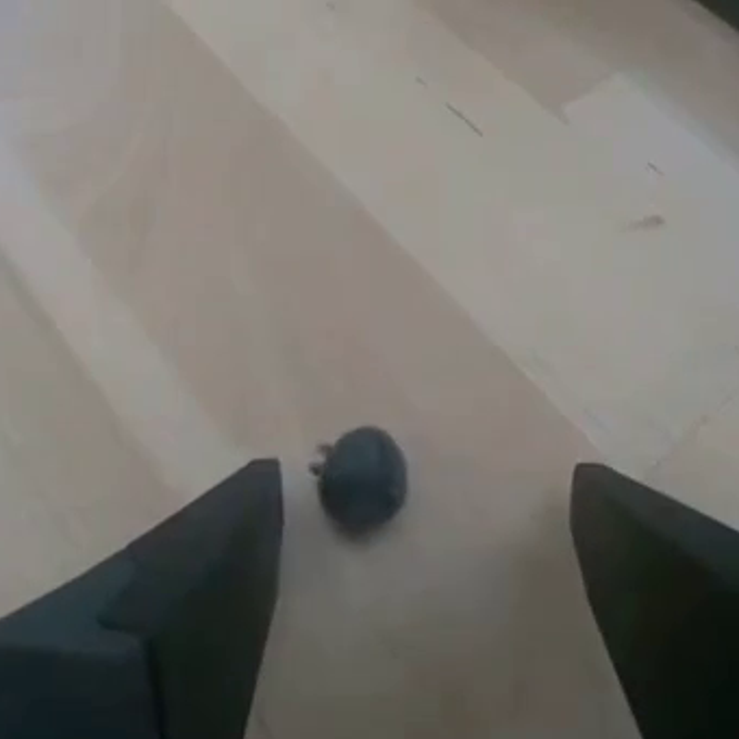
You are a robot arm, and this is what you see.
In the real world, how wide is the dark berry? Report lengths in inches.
0.6 inches
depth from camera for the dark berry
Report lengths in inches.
4.5 inches
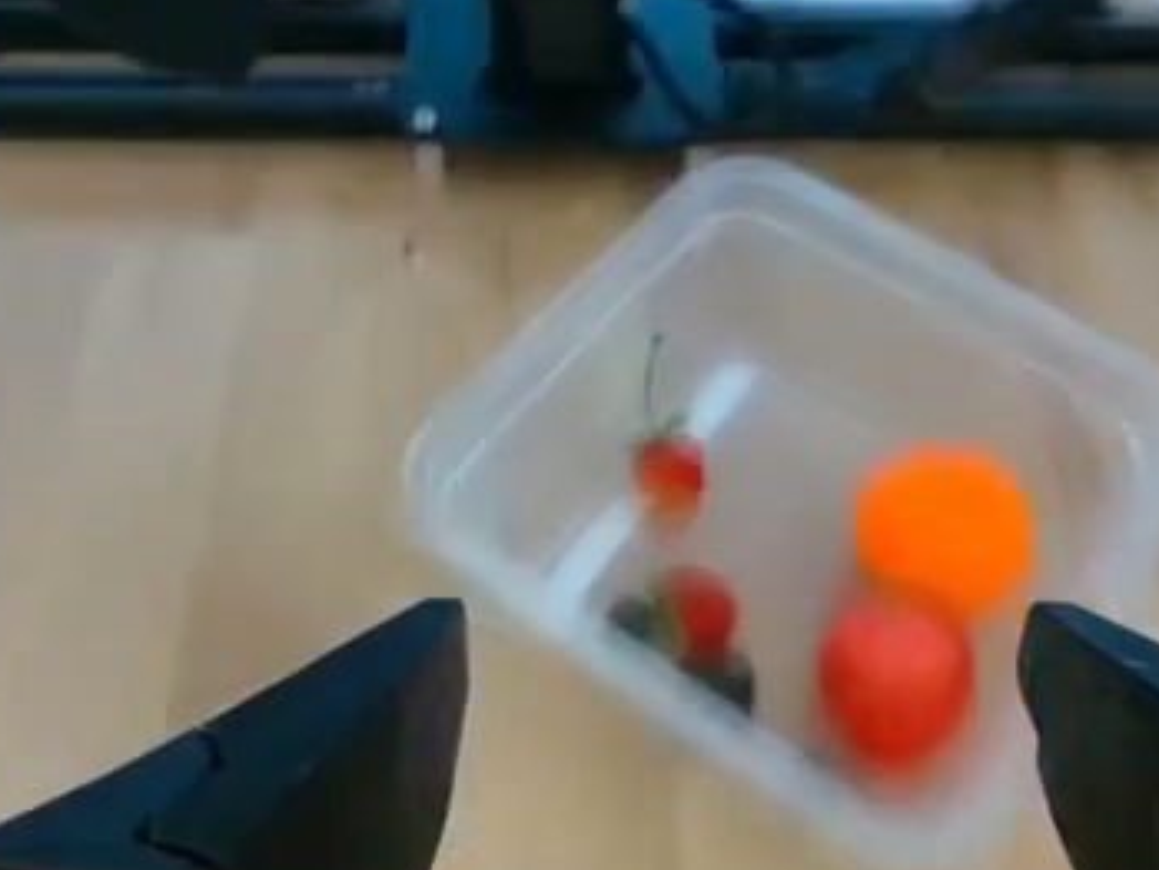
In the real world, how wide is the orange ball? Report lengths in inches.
2.0 inches
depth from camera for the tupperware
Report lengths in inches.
12.1 inches
